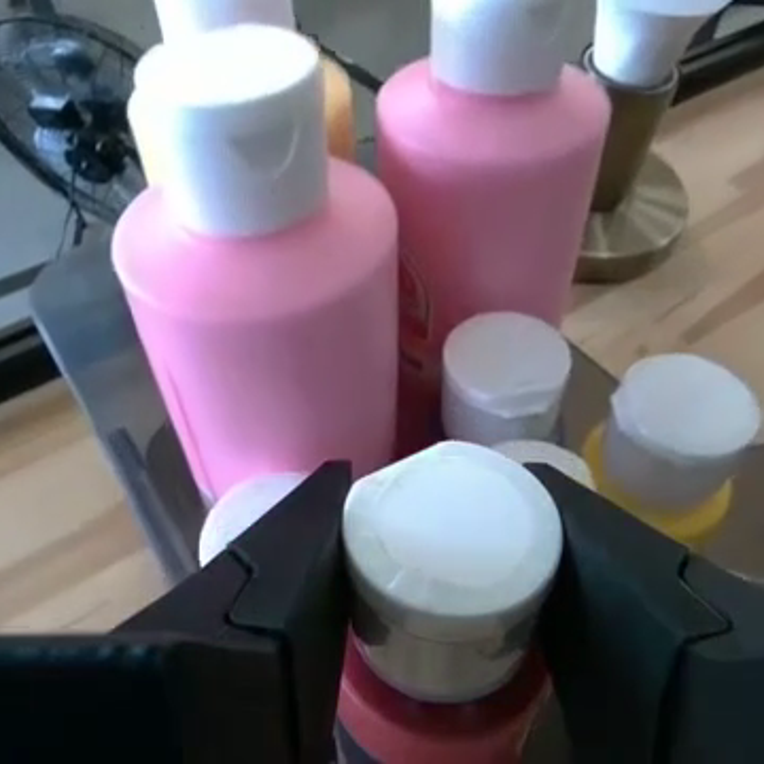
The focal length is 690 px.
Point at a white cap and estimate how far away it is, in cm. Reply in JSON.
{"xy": [508, 353], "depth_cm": 14.3}
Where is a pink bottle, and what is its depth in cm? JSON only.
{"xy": [253, 245], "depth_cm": 10.5}
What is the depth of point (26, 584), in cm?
22.5
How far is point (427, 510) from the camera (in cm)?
8.3
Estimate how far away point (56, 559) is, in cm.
23.1
